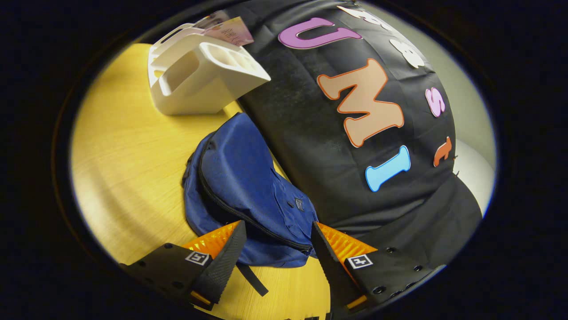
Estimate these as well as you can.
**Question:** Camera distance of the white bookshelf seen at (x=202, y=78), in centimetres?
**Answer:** Maybe 13.7 centimetres.

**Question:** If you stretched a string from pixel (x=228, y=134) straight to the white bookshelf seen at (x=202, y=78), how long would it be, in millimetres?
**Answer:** I get 105 millimetres.

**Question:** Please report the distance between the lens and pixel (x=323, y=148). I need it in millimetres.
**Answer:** The depth is 544 millimetres.

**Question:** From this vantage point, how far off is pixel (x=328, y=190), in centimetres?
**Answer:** It's about 62.1 centimetres away.

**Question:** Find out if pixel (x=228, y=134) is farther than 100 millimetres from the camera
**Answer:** Yes

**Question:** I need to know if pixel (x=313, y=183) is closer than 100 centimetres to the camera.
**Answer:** Yes

